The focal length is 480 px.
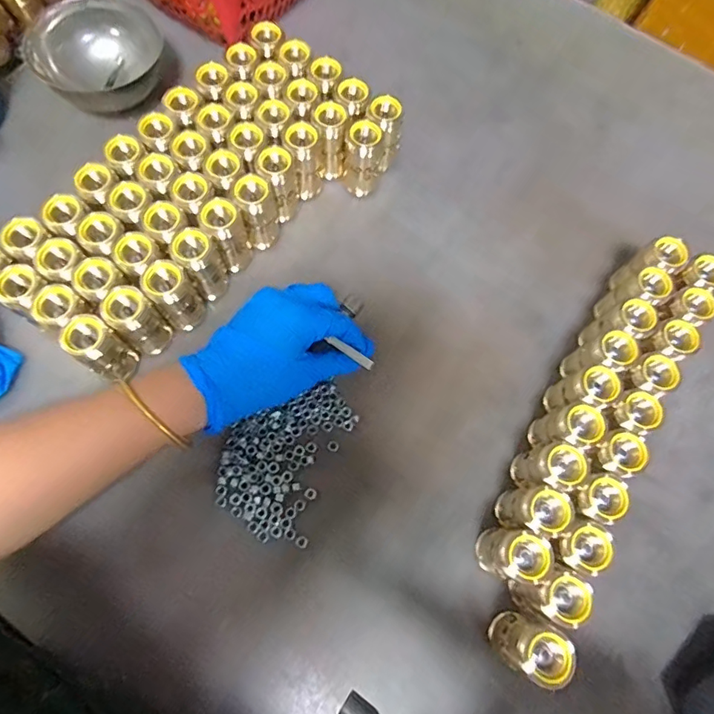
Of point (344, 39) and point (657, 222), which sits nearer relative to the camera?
point (657, 222)

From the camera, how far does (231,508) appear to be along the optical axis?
0.346 metres

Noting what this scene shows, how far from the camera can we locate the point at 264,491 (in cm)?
34.9

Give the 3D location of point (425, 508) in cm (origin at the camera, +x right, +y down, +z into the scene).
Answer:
(5.1, 11.4, 36.5)

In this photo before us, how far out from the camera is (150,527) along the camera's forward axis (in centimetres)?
33.6

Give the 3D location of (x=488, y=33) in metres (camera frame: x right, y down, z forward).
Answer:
(0.139, -0.342, 0.512)

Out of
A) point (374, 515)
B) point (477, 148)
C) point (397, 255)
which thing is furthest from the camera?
point (477, 148)

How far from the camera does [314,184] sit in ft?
1.360

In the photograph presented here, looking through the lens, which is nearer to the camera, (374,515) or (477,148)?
(374,515)

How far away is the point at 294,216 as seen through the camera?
0.417m

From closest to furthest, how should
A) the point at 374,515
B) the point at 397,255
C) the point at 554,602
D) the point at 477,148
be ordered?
the point at 554,602
the point at 374,515
the point at 397,255
the point at 477,148

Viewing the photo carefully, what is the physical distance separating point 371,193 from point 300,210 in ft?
0.225

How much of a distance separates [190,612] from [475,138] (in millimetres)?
468

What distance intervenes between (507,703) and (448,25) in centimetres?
61.1

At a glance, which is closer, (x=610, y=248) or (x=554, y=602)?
(x=554, y=602)

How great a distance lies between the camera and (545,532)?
0.320 meters

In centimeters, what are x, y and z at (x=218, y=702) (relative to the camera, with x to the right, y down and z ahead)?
(-8.9, 22.3, 31.3)

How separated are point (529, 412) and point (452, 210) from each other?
7.65 inches

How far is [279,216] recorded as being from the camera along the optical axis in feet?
1.315

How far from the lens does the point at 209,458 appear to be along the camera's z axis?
1.168 ft

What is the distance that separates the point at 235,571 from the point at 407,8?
0.560 meters

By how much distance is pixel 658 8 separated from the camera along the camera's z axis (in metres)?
1.012

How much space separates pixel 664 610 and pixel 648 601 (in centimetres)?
1.2
